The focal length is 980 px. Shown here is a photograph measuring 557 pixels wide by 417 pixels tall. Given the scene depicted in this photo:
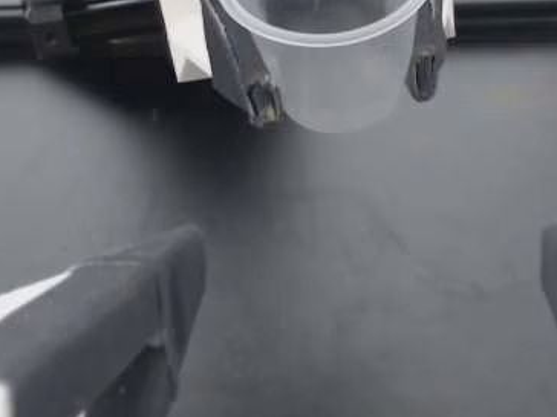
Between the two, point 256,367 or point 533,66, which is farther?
point 533,66

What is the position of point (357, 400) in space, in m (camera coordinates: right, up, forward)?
(0.029, -0.072, 0.364)

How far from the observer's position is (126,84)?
55.1 centimetres

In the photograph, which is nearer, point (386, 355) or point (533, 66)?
point (386, 355)

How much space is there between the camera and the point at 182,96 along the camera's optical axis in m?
0.538

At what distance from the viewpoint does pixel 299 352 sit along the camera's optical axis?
1.264 ft

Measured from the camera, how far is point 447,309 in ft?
1.302

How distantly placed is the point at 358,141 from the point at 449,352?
0.150 meters

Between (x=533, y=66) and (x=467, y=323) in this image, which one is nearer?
(x=467, y=323)

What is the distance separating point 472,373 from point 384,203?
0.361 ft

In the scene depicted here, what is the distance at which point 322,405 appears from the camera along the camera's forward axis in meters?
0.363

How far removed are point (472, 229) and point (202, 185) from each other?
0.429ft

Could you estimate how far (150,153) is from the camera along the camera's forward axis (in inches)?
19.60

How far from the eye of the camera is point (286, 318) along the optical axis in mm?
400

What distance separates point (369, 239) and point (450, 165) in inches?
2.69

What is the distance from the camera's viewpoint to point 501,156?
0.478 meters

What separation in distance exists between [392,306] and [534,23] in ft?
0.851

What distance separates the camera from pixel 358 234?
0.439 meters

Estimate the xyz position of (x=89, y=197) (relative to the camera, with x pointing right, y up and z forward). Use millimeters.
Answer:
(-88, 5, 472)

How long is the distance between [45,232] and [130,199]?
4.2 cm

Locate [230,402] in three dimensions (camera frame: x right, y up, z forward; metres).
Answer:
(-0.018, -0.072, 0.368)
